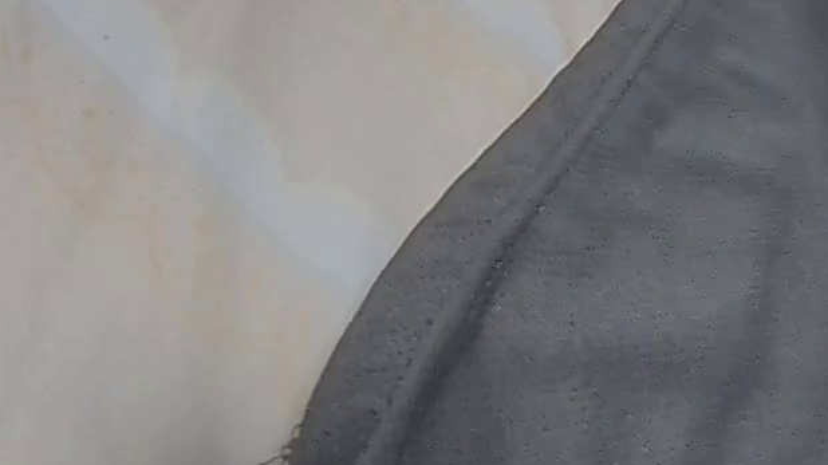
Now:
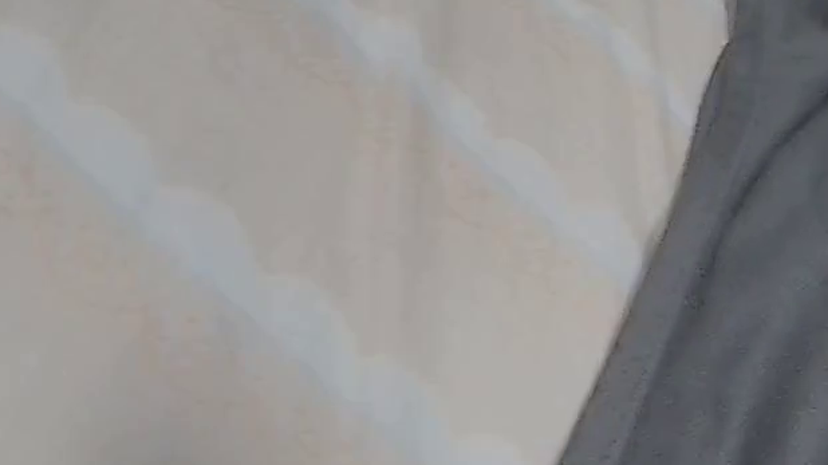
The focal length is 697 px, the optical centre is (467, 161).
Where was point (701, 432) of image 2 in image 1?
[626, 235]
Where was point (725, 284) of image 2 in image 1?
[667, 85]
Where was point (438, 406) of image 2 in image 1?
[268, 142]
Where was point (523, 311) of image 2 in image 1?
[399, 66]
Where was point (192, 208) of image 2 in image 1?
out of view
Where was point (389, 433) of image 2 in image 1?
[197, 160]
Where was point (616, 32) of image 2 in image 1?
out of view
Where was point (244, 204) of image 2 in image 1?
out of view
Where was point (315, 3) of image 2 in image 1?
out of view
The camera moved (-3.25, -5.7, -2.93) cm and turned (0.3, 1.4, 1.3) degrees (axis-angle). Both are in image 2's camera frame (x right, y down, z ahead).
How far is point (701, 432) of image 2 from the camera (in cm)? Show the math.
Match in image 1: (626, 235)
Lens distortion: too large to triangulate
Depth by eye ~ 17.5 cm
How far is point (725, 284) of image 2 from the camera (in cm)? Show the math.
Match in image 1: (667, 85)
Lens distortion: too large to triangulate
Depth by eye ~ 20.4 cm
